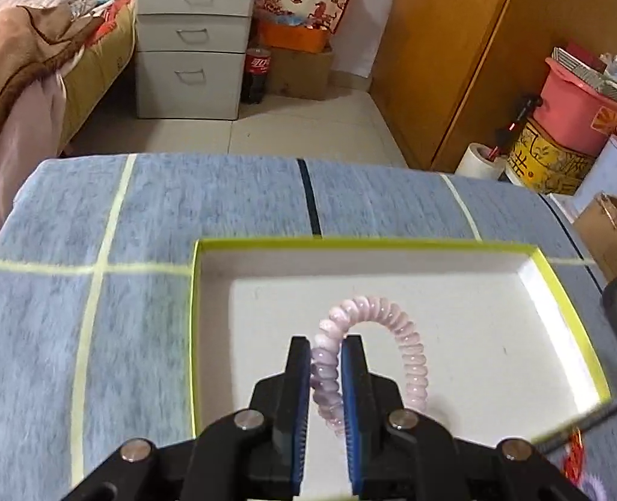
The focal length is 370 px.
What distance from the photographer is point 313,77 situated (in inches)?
57.41

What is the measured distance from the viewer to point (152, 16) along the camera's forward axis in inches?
36.62

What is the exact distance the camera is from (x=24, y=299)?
0.624ft

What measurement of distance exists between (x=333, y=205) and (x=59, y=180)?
240mm

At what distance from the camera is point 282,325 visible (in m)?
0.22

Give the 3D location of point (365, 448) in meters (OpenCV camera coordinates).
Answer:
(0.011, 0.041, 0.068)

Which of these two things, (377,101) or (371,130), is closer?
(371,130)

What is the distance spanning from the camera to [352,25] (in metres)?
1.48

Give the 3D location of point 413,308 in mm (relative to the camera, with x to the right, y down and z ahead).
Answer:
(73, 41, 250)

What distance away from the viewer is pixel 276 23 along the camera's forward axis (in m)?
1.25

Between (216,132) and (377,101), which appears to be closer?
(216,132)

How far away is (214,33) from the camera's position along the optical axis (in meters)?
1.03

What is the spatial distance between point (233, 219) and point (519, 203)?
1.060ft

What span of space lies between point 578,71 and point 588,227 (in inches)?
18.67

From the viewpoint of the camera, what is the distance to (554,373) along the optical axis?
234mm

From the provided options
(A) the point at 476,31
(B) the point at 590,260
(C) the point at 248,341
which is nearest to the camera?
(C) the point at 248,341

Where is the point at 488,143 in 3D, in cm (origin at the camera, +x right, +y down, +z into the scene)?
(57.7, -34.8, 106.0)

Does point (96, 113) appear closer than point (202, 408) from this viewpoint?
No

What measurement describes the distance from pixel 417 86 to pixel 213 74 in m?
0.72

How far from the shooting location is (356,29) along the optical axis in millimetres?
1490

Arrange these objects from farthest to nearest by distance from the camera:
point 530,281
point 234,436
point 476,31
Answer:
point 476,31
point 530,281
point 234,436

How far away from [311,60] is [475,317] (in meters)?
1.41

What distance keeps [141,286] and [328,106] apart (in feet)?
4.86
